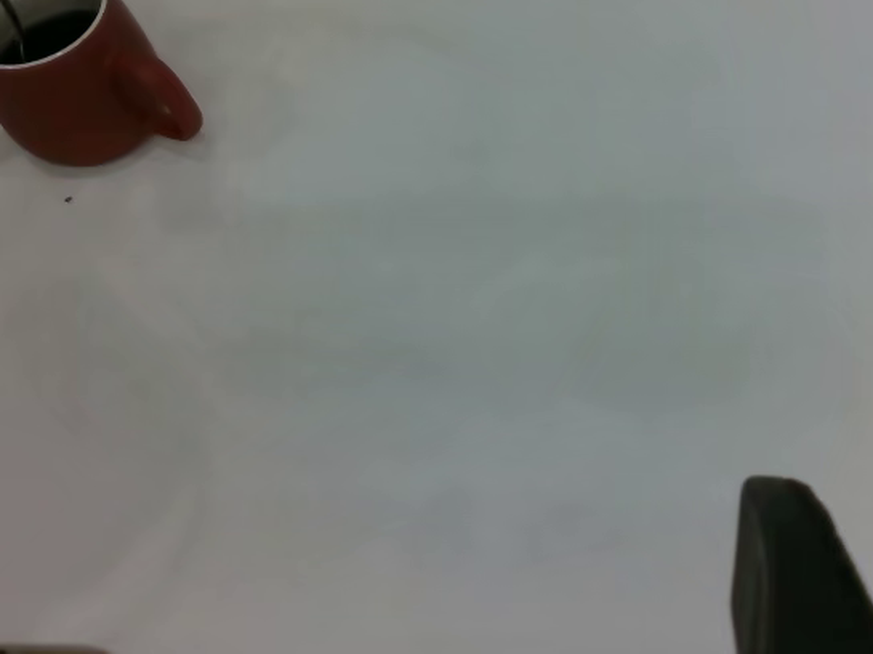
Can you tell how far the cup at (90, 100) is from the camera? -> 21.1 inches.
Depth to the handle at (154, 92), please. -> 21.1 inches.
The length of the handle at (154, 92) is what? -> 2.4 inches.
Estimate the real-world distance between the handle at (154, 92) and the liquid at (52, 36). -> 3.0 inches.
